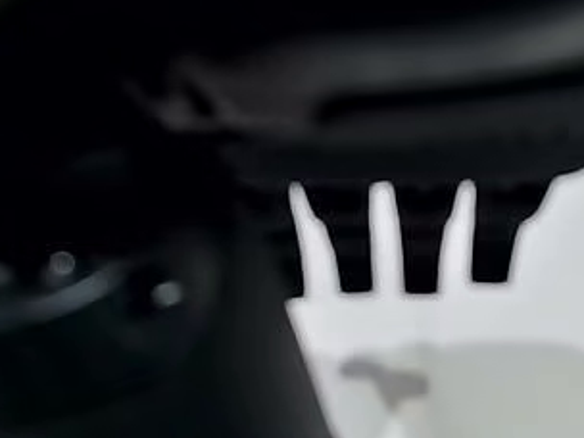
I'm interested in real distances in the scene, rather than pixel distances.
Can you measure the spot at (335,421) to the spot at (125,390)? 7.1 inches
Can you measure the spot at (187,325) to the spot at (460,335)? 7.4 inches
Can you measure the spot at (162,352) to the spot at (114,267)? 0.4 inches
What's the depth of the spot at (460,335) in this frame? 9.3 inches
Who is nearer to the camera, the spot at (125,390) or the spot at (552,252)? The spot at (125,390)
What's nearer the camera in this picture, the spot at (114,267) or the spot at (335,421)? The spot at (114,267)
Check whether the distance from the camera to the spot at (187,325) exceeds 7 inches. Nope
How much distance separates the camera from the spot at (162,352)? 2.8 inches
